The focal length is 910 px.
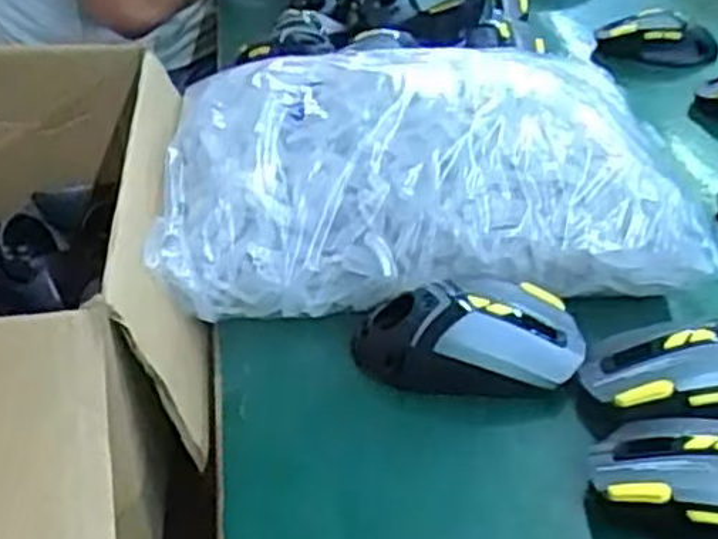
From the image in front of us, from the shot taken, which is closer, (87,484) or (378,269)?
(87,484)

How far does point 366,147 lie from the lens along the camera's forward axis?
0.530m

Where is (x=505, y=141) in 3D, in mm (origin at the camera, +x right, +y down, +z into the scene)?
(84, -73, 525)

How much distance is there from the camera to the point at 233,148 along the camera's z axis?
0.547 meters

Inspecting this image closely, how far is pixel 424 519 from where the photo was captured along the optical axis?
15.71 inches

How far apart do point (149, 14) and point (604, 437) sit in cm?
79.7

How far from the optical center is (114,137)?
2.274 feet

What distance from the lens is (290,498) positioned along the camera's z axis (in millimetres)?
416

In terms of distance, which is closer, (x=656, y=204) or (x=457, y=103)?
(x=656, y=204)

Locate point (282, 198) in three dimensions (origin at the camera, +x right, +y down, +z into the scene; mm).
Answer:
(-43, -40, 520)

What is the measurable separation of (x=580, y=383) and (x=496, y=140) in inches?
5.99

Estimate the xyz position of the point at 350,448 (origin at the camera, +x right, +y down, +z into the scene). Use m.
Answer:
(-0.004, 0.088, 0.445)

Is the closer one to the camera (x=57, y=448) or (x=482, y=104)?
(x=57, y=448)

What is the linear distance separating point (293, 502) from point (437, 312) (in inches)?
4.85

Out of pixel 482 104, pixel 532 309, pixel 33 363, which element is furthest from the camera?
pixel 482 104

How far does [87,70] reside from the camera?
0.668 metres

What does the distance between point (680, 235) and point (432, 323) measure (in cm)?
14.8

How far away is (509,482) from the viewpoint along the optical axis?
0.410 meters

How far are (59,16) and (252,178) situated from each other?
0.713m

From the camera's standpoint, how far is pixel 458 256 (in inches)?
19.73

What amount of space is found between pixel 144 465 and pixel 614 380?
24.2 centimetres

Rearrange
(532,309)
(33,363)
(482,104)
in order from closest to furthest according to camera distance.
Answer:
(33,363)
(532,309)
(482,104)

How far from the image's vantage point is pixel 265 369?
0.499 m
